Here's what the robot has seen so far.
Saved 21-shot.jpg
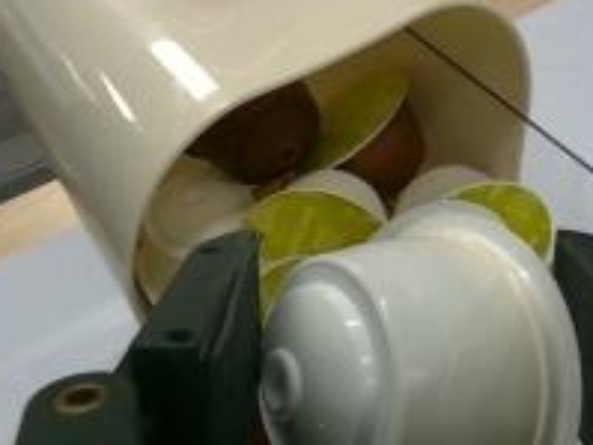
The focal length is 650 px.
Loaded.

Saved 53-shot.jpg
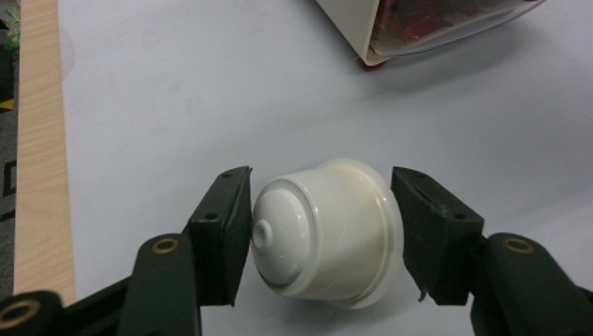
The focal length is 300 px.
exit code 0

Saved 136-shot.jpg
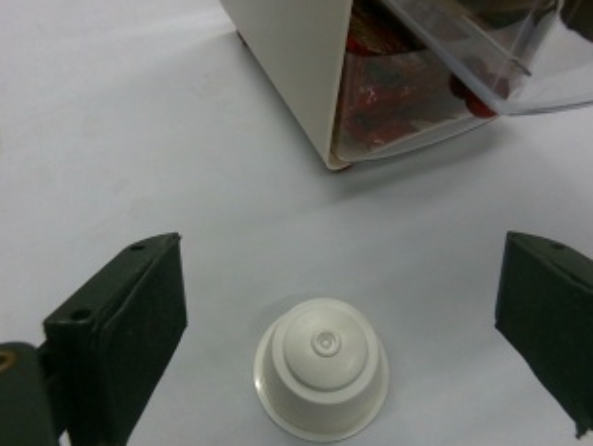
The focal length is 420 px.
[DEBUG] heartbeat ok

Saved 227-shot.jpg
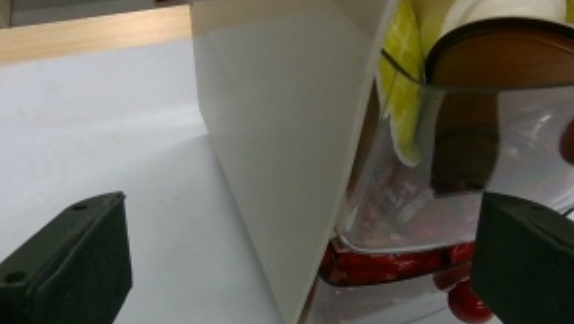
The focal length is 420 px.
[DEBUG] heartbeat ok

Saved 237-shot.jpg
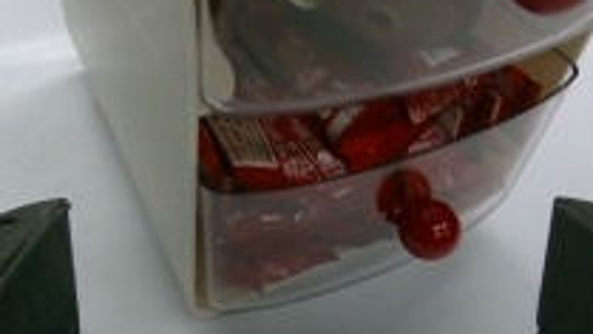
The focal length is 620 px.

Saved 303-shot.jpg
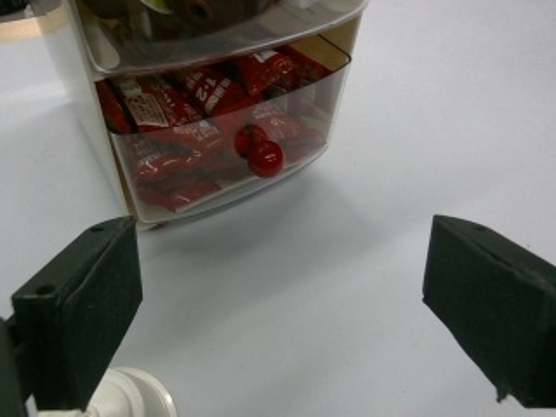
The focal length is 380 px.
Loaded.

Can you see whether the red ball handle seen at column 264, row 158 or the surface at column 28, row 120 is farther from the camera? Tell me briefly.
It would be the surface at column 28, row 120.
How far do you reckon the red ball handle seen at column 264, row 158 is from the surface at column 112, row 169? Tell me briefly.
Roughly 6.8cm.
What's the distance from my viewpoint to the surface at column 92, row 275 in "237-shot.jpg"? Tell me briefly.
Somewhere near 21.5cm.
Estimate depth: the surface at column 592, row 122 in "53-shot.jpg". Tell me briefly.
15.6cm, roughly.
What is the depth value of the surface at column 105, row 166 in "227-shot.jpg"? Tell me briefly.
Depth: 25.9cm.
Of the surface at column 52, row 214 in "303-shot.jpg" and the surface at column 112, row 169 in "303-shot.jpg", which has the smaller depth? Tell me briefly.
That would be the surface at column 112, row 169 in "303-shot.jpg".
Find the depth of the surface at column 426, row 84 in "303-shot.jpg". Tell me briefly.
It's 33.1cm away.
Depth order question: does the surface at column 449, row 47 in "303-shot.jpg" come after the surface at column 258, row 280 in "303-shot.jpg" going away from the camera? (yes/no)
yes
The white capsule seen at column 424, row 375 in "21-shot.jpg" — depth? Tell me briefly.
About 7.8cm from the camera.
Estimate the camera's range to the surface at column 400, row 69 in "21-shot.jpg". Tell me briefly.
Somewhere near 22.7cm.
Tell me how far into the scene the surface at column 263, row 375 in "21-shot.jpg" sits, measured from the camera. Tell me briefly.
9.5cm or so.
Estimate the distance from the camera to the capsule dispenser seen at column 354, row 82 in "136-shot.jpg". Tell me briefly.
I'd say 15.9cm.
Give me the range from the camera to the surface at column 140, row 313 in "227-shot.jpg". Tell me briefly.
Depth: 20.0cm.
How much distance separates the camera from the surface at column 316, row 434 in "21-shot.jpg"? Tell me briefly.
8.4cm.
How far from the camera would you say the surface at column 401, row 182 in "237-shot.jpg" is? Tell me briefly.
That's 17.9cm.
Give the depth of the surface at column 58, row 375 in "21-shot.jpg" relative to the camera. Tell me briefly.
The surface at column 58, row 375 in "21-shot.jpg" sits about 36.1cm away.
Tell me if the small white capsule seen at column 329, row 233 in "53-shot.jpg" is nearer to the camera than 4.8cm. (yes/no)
no
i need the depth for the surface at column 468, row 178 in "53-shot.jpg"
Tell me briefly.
14.3cm from the camera.
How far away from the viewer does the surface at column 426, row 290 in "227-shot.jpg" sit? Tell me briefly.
It's about 16.3cm away.
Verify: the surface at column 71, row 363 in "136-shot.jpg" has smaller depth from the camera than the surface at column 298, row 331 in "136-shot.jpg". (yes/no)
yes
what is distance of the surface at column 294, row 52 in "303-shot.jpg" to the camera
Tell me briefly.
Roughly 17.1cm.
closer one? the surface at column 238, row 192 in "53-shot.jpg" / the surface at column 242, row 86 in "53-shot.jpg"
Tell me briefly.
The surface at column 238, row 192 in "53-shot.jpg" is closest.
